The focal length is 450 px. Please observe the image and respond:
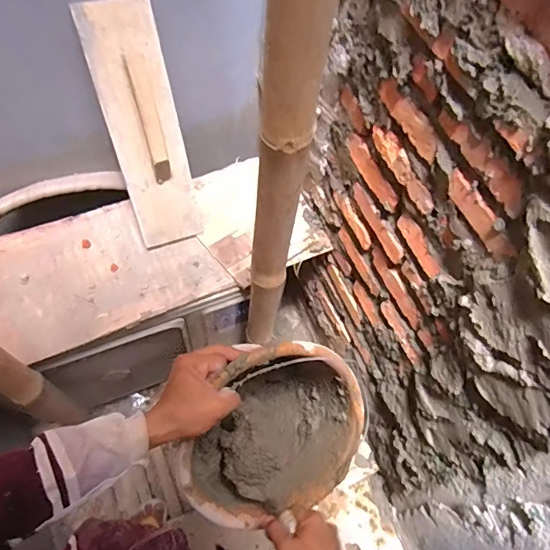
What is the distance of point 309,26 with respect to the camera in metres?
0.455

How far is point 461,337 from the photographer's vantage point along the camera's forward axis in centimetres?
72.6

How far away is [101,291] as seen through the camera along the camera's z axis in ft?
3.373

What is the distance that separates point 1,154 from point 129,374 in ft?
2.161

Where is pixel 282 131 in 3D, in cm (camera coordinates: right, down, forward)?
(0.8, -16.9, 55.8)

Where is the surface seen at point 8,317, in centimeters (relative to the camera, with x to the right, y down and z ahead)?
(-59.9, 9.8, 98.5)

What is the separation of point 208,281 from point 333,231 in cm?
32.3

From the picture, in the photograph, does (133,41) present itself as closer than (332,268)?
Yes

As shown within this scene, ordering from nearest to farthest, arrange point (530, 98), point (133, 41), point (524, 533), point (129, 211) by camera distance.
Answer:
point (530, 98) → point (524, 533) → point (133, 41) → point (129, 211)

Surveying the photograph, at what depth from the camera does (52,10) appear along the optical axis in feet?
3.085

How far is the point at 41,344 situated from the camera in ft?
3.159

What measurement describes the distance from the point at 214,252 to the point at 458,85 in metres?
0.651

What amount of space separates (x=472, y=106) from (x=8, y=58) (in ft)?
3.079

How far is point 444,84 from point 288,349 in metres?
0.405

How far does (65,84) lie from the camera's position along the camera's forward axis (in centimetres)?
108.8

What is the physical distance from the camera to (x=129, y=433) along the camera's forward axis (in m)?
0.447

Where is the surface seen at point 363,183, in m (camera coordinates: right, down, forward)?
(0.172, -0.175, 0.914)

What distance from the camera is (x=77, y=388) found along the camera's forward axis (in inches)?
45.35

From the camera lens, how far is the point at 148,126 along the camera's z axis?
95.0cm

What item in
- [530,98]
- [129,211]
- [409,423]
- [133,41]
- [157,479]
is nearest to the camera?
[530,98]

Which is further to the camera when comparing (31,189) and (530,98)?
(31,189)

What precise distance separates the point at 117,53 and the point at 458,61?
62.9 centimetres

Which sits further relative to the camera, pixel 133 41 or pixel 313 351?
pixel 133 41
